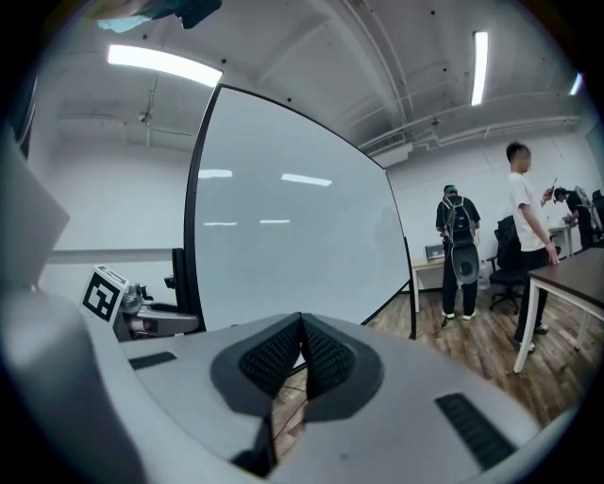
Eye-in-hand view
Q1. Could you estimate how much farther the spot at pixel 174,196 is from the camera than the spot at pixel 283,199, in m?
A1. 1.28 m

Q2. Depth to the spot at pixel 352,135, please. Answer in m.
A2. 2.50 m

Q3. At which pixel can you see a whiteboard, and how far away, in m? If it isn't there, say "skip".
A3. 282,218, 0.36 m

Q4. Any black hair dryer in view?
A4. nope

